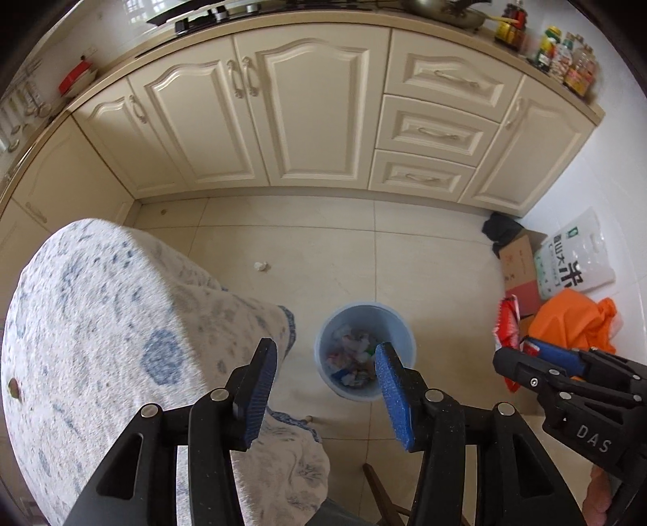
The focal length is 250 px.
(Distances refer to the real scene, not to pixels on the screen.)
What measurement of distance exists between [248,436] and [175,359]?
0.106 meters

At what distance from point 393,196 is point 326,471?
1.010 meters

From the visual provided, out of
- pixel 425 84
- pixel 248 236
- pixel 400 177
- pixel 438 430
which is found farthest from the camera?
pixel 248 236

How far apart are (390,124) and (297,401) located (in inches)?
36.79

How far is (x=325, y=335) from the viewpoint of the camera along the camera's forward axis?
0.618 metres

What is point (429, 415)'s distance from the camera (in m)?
0.069

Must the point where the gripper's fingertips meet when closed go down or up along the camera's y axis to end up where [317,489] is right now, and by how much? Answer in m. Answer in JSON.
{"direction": "down", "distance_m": 0.193}

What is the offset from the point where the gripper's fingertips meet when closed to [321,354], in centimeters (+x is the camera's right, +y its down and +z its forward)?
(-0.6, 13.6, 45.3)

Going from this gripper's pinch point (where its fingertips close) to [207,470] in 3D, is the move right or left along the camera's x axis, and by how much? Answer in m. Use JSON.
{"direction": "left", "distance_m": 0.028}

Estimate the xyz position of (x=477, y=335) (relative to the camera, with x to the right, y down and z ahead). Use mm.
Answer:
(594, 201, 821)

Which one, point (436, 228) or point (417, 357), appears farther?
point (436, 228)

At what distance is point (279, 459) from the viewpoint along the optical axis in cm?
17.8

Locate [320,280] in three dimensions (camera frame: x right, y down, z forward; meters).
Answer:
(-0.013, -0.010, 0.909)

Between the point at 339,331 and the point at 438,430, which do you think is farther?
the point at 339,331

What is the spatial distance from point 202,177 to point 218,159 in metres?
0.153

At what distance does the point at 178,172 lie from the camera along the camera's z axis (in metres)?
0.882

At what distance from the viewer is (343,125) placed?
67.7 centimetres

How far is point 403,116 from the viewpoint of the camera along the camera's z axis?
61.1 centimetres

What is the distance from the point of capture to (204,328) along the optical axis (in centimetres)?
17.0

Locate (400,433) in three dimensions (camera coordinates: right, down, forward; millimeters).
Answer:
(26, 51, 72)

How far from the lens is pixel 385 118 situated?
632 millimetres

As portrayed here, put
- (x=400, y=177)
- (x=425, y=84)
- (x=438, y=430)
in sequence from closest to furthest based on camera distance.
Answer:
(x=438, y=430), (x=425, y=84), (x=400, y=177)

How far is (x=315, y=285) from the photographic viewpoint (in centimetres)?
90.2

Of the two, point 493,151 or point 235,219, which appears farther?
point 235,219

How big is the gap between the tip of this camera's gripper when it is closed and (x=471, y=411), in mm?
82

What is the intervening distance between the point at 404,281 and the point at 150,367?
0.878 metres

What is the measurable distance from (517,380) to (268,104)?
2.731 feet
